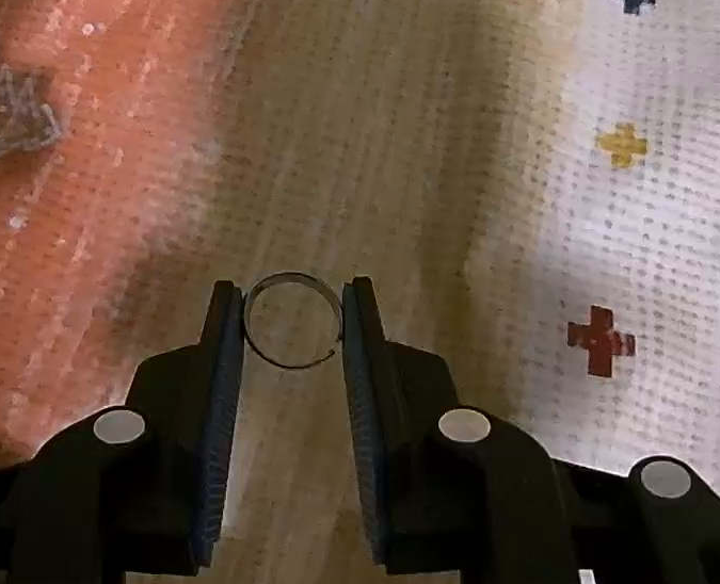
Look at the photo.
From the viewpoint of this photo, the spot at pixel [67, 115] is 17.9 centimeters away.
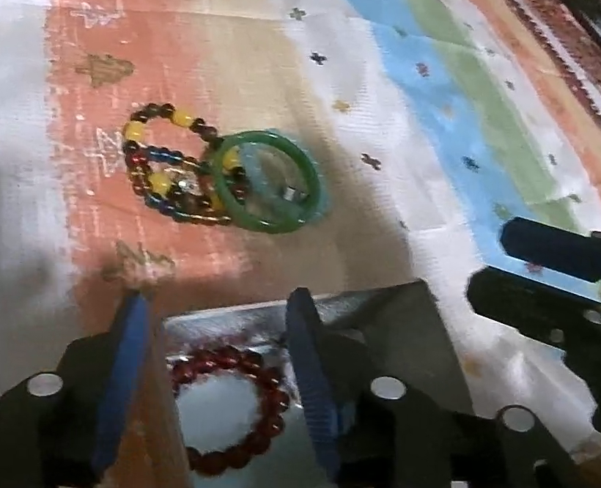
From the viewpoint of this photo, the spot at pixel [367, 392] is 8.2 centimeters away.
